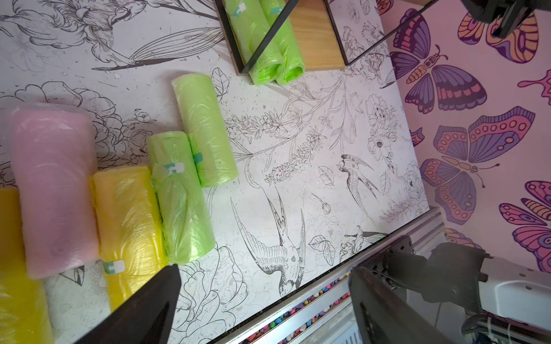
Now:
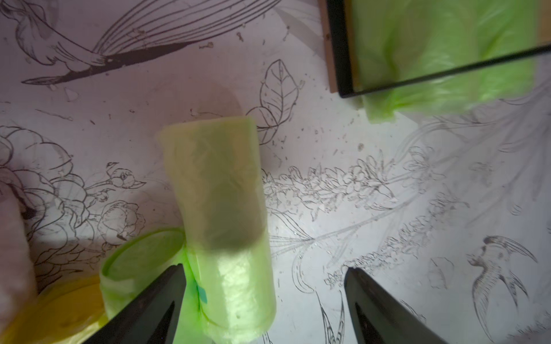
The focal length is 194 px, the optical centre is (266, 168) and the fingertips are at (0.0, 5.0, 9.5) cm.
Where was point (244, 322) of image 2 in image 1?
[222, 165]
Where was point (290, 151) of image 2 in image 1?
[230, 107]
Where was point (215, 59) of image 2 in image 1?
[188, 65]
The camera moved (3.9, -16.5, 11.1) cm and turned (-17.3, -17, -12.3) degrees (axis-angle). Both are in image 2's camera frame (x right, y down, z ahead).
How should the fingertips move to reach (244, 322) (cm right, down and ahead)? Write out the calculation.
Match in image 1: (222, 165)
Lens distortion: small
With the camera's turn undone = (222, 165) rotated by (17.3, 17, 12.3) degrees = (288, 101)
Parallax in y = 101 − 322 = -221 px
Pixels from centre = 101 − 168 = -67 px
Depth = (focal length × move down − pixels from centre × move ahead) / parallax = (194 × (-16.5) − (-67) × 11.1) / (-221) = (-3201 − (-743.7)) / (-221) = -2457.3 / (-221) = 11.1 cm
Right of the camera ≈ -1.3 cm
Down from the camera ≈ 8.3 cm
Offset = (right, down, depth) − fingertips = (-1.3, 8.3, 11.1) − (0.0, 5.0, 9.5) = (-1.3, 3.3, 1.6) cm
Is that point where the fingertips would close? no
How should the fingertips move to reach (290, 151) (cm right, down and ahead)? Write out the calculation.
Match in image 1: (230, 107)
Lens distortion: small
With the camera's turn undone = (230, 107) rotated by (17.3, 17, 12.3) degrees = (310, 32)
Parallax in y = 32 − 151 = -119 px
Pixels from centre = 32 − 168 = -136 px
Depth = (focal length × move down − pixels from centre × move ahead) / parallax = (194 × (-16.5) − (-136) × 11.1) / (-119) = (-3201 − (-1509.6)) / (-119) = -1691.4 / (-119) = 14.2 cm
Right of the camera = (x − centre x) × depth / focal length = (290 − 266) × 14.2 / 194 = 1.8 cm
Down from the camera = (y − centre y) × depth / focal length = (151 − 168) × 14.2 / 194 = -1.2 cm
Offset = (right, down, depth) − fingertips = (1.8, -1.2, 14.2) − (0.0, 5.0, 9.5) = (1.8, -6.2, 4.7) cm
Is that point where the fingertips would close? no
